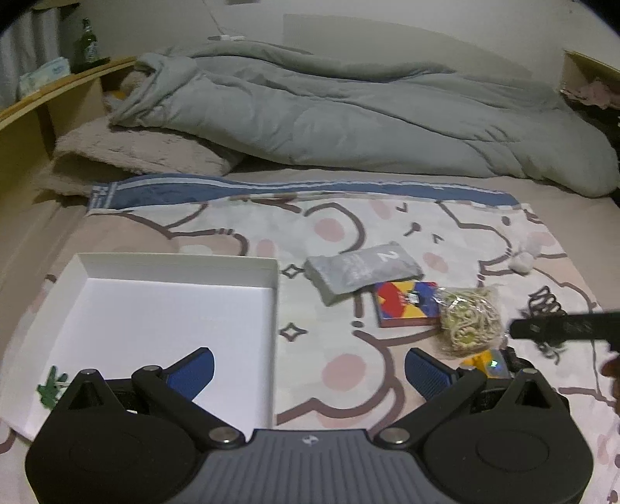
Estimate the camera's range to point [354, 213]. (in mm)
Point [354, 213] sits about 459 mm away.
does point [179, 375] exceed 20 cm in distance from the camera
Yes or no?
No
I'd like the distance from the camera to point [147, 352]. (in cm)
Close to 29.5 cm.
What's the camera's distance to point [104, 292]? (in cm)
Its depth is about 34.6 cm.
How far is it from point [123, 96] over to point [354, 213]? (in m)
~1.061 m
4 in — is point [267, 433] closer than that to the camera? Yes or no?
Yes
